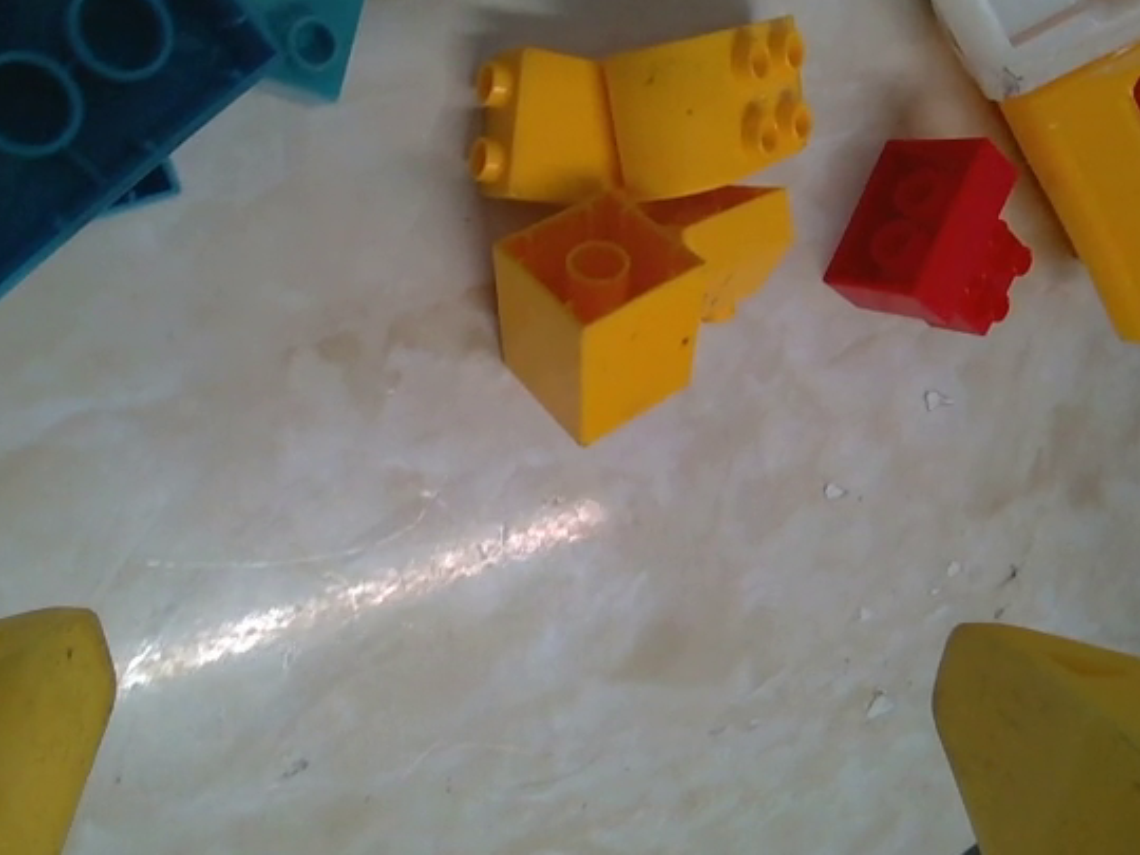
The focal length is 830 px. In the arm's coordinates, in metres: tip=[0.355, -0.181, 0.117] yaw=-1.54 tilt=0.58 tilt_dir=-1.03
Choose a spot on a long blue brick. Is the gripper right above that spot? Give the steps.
Long blue brick: pixel (60, 64)
Going straight down, the gripper lands at: (290, 438)
Offset right in the picture ≈ -0.040 m
Offset up in the picture ≈ 0.069 m
Picture right, in the arm's axes = (cos(yaw), sin(yaw)) = (cos(-1.54), sin(-1.54)) = (0.031, -1.000)
Picture up, in the arm's axes = (-sin(yaw), cos(yaw)) = (1.000, 0.031)
Move = offset right × picture right + offset up × picture up = -0.040 × (0.031, -1.000) + 0.069 × (1.000, 0.031) = (0.068, 0.042) m
Goal = tip + move = (0.355, -0.181) + (0.068, 0.042) = (0.423, -0.139) m
Distance to move = √(0.068² + 0.042²) = 0.080 m
Lined up (within 0.02 m)? 0.080 ≥ 0.02, so no
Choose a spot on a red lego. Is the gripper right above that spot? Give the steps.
Red lego: pixel (927, 252)
Going straight down, the gripper lands at: (290, 438)
Offset right in the picture ≈ 0.162 m
Offset up in the picture ≈ 0.038 m
Picture right, in the arm's axes = (cos(yaw), sin(yaw)) = (cos(-1.54), sin(-1.54)) = (0.031, -1.000)
Picture up, in the arm's axes = (-sin(yaw), cos(yaw)) = (1.000, 0.031)
Move = offset right × picture right + offset up × picture up = 0.162 × (0.031, -1.000) + 0.038 × (1.000, 0.031) = (0.043, -0.161) m
Goal = tip + move = (0.355, -0.181) + (0.043, -0.161) = (0.398, -0.342) m
Distance to move = √(0.043² + (-0.161)²) = 0.167 m
Lined up (within 0.02 m)? 0.167 ≥ 0.02, so no
